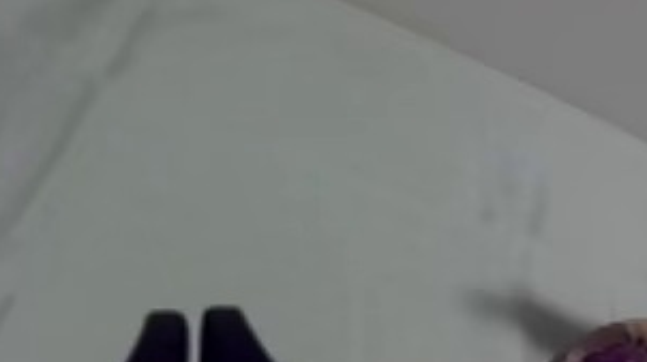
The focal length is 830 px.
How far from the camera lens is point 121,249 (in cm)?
38.8

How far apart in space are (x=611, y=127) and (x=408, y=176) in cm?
29.5

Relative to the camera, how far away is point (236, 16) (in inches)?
23.28

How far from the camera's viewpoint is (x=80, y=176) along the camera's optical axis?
0.411m

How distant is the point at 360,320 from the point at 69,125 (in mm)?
188

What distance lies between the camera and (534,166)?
62.3 centimetres

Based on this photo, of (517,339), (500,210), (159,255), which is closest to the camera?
(159,255)

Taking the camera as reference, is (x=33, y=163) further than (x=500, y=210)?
No

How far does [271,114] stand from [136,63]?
0.297ft

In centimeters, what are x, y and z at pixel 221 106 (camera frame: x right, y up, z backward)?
(-6.2, 4.6, -50.5)

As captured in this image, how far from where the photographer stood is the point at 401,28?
2.250 feet

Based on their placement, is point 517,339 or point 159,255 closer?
point 159,255

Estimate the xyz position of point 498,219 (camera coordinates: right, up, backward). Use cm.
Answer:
(11.8, -2.6, -54.9)

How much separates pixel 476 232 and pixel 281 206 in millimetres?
139

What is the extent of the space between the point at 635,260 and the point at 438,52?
234mm

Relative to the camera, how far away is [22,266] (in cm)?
35.4

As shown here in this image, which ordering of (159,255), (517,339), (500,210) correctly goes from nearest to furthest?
(159,255) < (517,339) < (500,210)

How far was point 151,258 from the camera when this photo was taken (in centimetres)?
39.3

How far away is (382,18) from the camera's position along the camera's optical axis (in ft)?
2.241

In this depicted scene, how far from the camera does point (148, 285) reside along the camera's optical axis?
1.245 feet

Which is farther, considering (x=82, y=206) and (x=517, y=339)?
(x=517, y=339)

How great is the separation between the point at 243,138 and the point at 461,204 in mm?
152

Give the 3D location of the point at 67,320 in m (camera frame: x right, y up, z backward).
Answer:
(-0.109, -0.061, -0.342)
